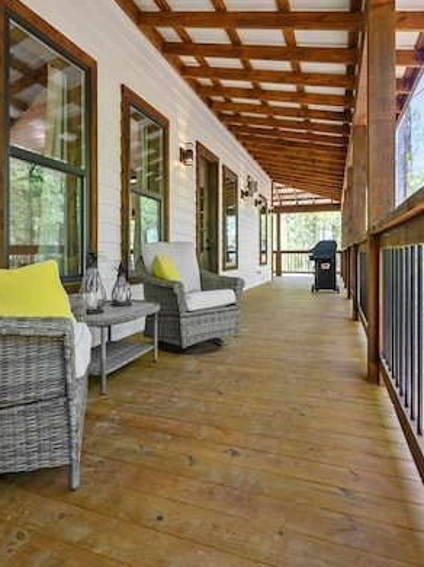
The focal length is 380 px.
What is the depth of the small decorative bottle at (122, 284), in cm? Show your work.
Opposite edges: (121, 263), (121, 306)
True span ≈ 31.6 cm
Apparent span = 306 − 263 = 43 px
Depth = focal length × true span / apparent span = 380 × 31.6 / 43 = 279.3 cm
